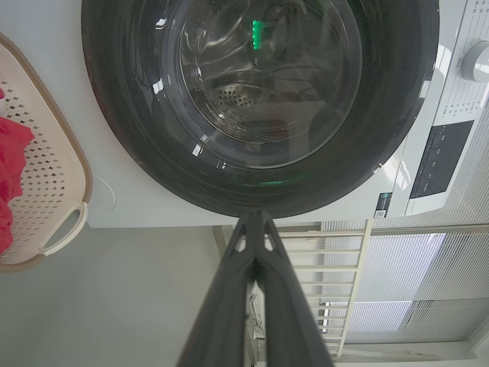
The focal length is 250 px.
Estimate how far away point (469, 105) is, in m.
0.38
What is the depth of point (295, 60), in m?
0.39
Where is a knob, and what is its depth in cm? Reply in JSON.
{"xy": [484, 57], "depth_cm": 33.3}
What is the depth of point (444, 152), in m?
0.43
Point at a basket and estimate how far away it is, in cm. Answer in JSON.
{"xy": [56, 175], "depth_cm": 42.1}
